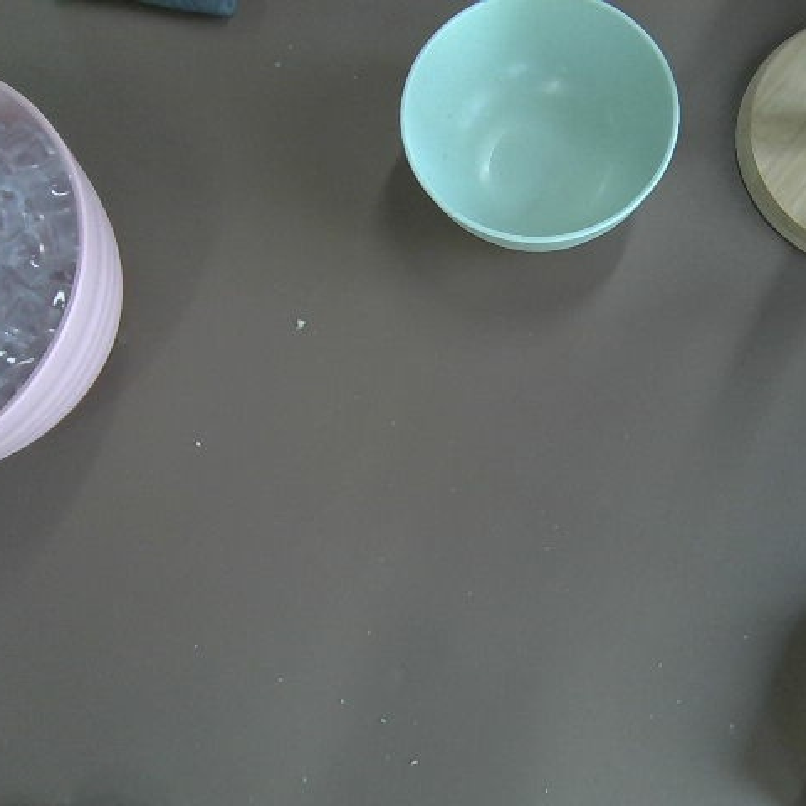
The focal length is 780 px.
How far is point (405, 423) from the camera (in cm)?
40.5
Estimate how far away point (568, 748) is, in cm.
37.2
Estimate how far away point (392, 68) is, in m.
0.44
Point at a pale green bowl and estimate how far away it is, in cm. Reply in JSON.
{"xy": [539, 109], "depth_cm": 41.9}
